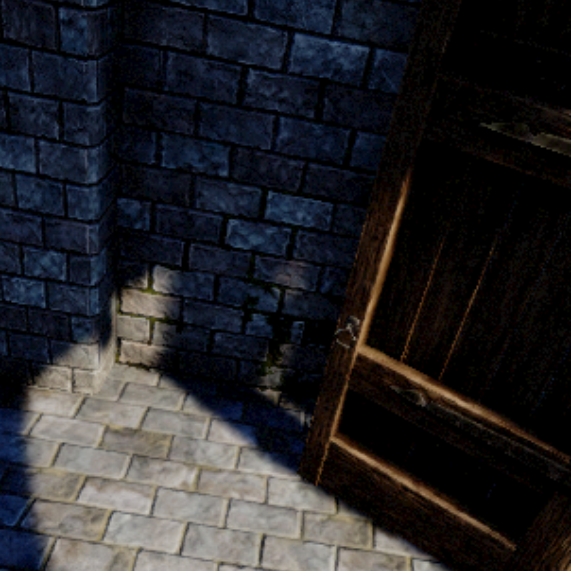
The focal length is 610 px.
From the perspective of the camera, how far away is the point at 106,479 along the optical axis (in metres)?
3.05

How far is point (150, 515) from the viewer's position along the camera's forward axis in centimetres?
291

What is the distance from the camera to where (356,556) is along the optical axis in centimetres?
289

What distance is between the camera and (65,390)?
3.54 meters

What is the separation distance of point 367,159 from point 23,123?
62.8 inches

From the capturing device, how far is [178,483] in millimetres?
3103

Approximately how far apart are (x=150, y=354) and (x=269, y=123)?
1615 millimetres

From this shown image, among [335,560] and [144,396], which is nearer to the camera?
[335,560]

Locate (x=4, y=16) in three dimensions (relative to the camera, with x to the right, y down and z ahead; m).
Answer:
(-1.13, -1.07, 2.54)

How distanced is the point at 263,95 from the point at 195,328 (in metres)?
1.41

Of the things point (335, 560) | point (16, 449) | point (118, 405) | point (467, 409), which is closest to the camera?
point (467, 409)

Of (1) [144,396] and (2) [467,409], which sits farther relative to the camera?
(1) [144,396]

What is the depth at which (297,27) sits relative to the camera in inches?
109

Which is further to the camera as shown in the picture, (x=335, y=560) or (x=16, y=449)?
(x=16, y=449)

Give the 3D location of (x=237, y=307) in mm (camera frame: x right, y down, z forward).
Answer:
(-281, 139, 3527)

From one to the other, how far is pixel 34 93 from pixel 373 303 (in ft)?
5.63

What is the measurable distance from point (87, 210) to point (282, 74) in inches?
44.1

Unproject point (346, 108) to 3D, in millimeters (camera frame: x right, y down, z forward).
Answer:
(291, -823, 2929)

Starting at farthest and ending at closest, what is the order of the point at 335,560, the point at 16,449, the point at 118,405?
the point at 118,405, the point at 16,449, the point at 335,560

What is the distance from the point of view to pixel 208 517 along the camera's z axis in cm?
295

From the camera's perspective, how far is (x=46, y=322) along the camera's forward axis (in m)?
3.30

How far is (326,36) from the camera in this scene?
9.13 ft

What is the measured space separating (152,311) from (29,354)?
72 cm
